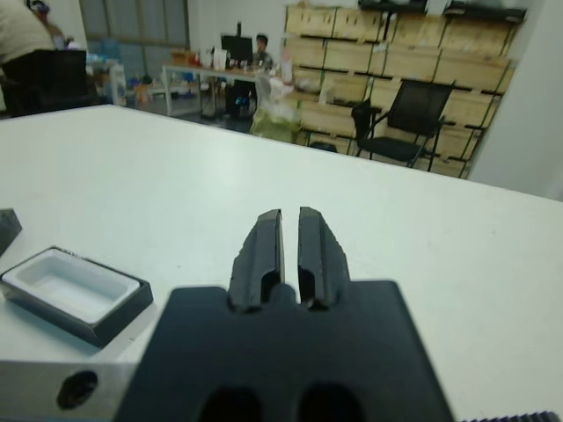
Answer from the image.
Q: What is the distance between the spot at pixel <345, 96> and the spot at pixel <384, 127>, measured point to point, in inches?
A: 22.7 in.
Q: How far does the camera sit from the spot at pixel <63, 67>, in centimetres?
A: 167.9 cm.
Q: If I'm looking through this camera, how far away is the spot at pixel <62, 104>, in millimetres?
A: 1709 mm.
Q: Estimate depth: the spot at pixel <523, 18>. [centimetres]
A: 186.7 cm.
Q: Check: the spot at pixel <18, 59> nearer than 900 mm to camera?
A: Nope.
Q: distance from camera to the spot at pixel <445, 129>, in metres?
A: 2.315 m.
